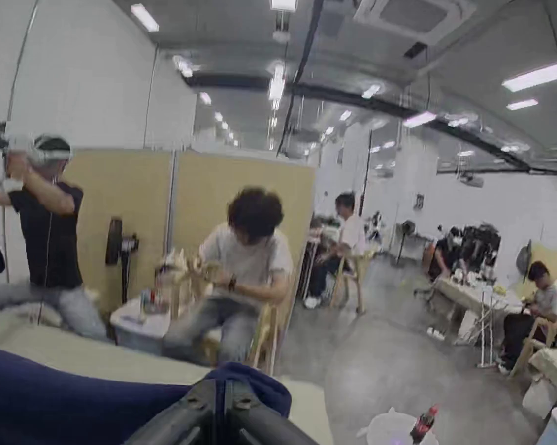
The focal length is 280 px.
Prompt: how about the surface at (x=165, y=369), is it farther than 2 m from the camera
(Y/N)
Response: N

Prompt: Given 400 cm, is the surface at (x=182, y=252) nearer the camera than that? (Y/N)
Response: Y

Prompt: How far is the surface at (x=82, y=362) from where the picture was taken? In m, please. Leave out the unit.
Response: 0.804

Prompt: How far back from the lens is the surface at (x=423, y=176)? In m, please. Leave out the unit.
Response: 7.215

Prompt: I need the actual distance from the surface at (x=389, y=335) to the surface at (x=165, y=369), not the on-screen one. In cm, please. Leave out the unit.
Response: 250.1

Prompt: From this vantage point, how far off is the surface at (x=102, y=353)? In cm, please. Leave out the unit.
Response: 90.4

